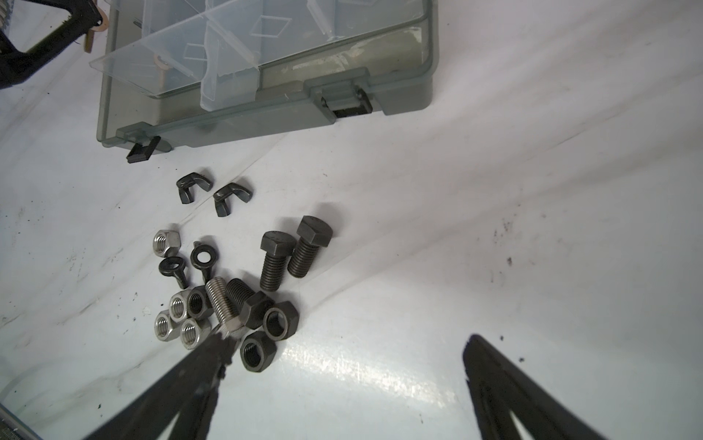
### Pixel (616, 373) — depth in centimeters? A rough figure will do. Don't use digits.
twelve centimetres

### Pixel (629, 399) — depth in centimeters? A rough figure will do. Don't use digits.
twelve centimetres

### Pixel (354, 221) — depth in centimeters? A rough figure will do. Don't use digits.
eighteen centimetres

